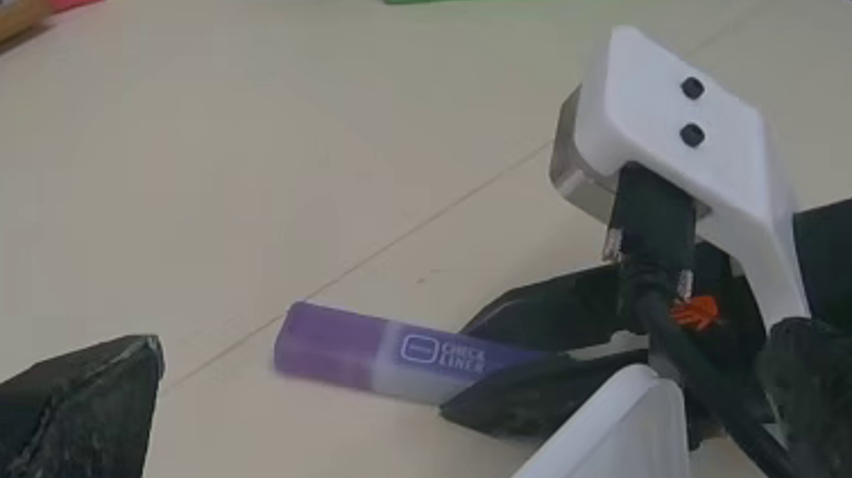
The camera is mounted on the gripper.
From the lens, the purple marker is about 12 inches away.
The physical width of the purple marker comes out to 1 inch.
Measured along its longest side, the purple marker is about 3 inches.
